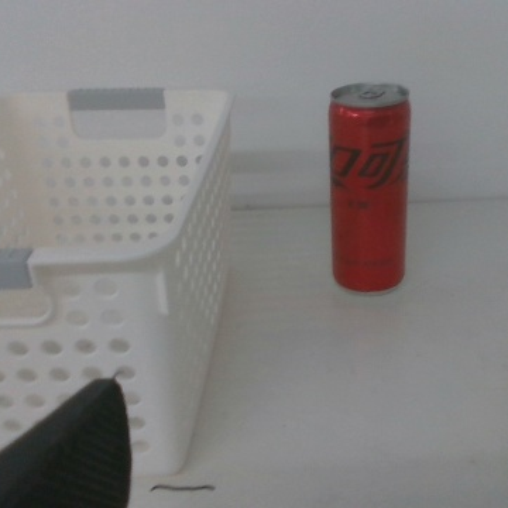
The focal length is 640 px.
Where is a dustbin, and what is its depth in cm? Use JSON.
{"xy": [134, 184], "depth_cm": 49.4}
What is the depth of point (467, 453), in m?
0.346
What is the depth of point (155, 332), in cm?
27.2
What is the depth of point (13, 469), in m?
0.085
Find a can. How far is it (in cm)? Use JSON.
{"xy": [367, 189], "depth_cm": 43.7}
